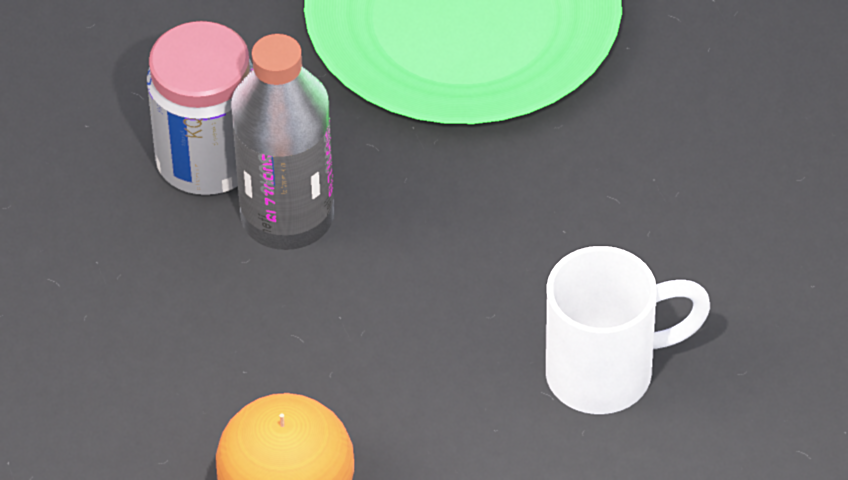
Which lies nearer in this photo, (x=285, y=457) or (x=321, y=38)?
(x=285, y=457)

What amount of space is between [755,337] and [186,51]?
401 millimetres

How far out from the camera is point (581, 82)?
247.7 cm

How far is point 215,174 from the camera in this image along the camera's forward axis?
2.423 m

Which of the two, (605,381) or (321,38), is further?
(321,38)

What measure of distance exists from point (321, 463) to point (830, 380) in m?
0.336

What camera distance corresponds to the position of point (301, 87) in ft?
7.627

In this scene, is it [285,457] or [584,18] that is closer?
[285,457]

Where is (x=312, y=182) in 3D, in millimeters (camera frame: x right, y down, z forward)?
(-70, -36, 2373)

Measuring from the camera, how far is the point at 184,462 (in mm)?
2314

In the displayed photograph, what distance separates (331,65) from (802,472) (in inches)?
16.97

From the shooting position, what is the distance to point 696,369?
2.353m

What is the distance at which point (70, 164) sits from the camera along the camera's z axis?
8.079 feet

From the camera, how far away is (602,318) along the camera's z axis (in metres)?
2.359

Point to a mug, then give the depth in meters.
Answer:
(609, 327), 2.365 meters

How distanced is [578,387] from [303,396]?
0.174 meters

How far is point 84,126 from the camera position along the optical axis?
248.2 cm

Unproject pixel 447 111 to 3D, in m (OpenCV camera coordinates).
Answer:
(0.015, -0.084, 2.467)
